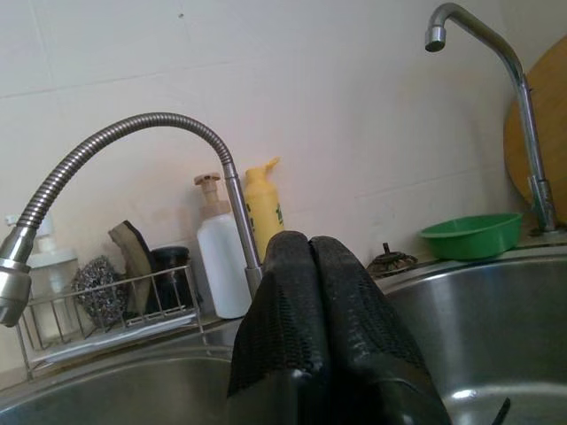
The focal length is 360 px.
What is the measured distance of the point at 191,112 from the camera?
50.3 cm

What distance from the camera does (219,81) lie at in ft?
1.687

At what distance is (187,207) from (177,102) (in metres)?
0.147

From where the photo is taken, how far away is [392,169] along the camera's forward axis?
57.8cm

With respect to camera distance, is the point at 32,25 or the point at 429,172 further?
the point at 429,172

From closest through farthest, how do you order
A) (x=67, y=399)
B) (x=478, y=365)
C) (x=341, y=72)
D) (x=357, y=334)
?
(x=357, y=334)
(x=67, y=399)
(x=478, y=365)
(x=341, y=72)

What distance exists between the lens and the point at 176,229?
1.615 feet

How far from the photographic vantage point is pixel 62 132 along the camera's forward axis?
1.526 feet

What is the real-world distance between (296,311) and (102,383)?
0.409 m

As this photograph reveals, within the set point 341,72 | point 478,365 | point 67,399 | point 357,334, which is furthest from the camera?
point 341,72

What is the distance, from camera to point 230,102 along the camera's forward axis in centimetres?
51.6

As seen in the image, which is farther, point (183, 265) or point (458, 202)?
point (458, 202)

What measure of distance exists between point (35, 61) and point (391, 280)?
0.542 metres

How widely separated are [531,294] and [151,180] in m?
0.501

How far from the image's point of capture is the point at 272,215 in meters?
0.482

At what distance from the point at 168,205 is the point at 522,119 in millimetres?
517

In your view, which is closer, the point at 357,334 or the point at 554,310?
the point at 357,334

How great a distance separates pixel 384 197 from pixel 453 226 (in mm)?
122

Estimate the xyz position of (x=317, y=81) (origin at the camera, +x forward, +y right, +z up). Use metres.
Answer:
(0.550, 0.046, 0.199)

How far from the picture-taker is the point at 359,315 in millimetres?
63

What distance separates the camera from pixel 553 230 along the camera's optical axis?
1.668 feet

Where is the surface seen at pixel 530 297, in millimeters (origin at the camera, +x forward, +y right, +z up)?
(437, 293, -104)

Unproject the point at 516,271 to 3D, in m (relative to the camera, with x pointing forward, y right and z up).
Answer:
(0.448, 0.283, -0.074)
